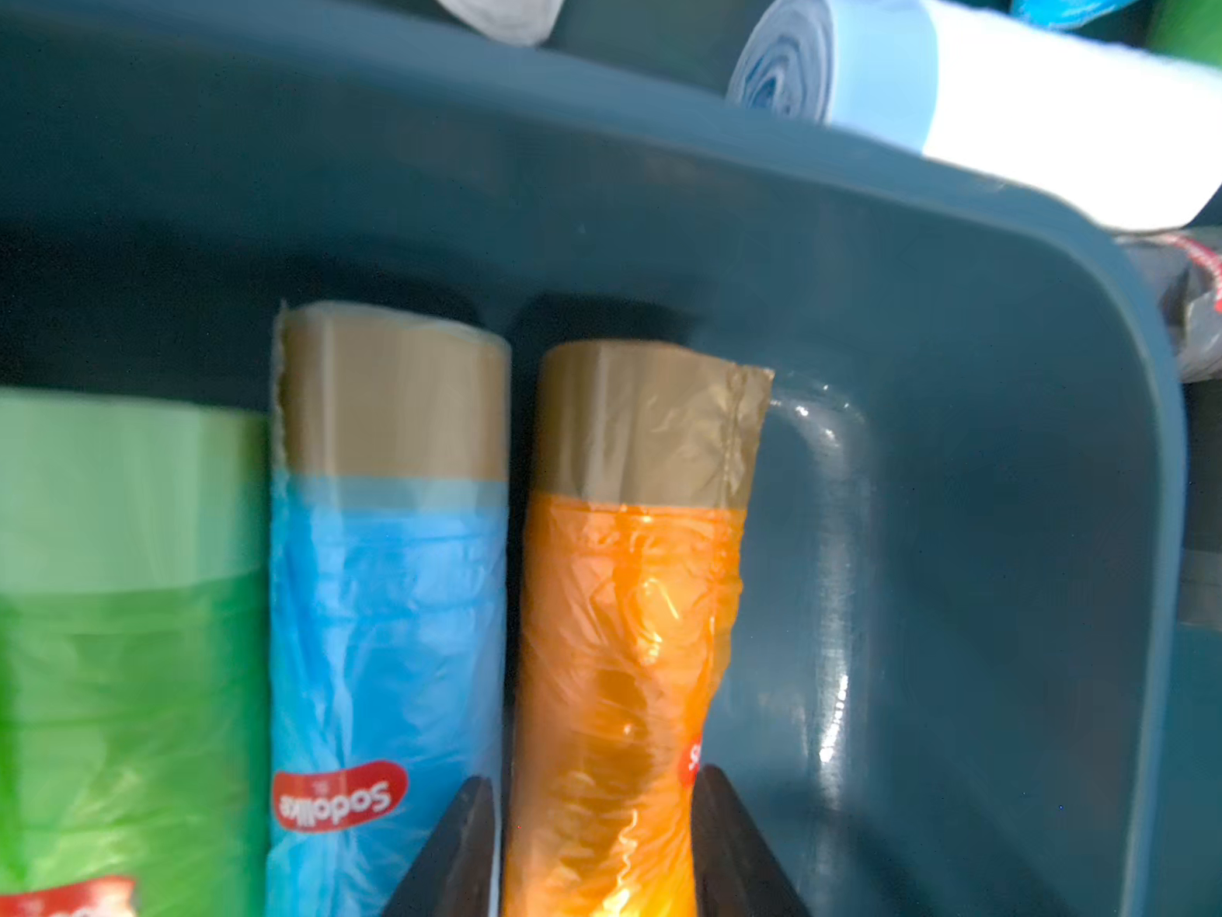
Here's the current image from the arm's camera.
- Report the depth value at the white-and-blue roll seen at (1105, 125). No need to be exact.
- 5 inches
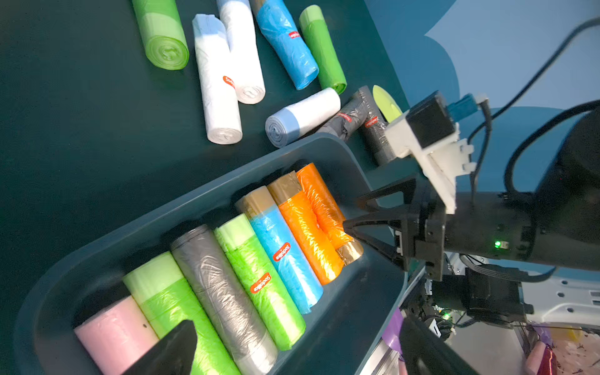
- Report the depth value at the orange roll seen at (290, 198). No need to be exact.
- 10 inches
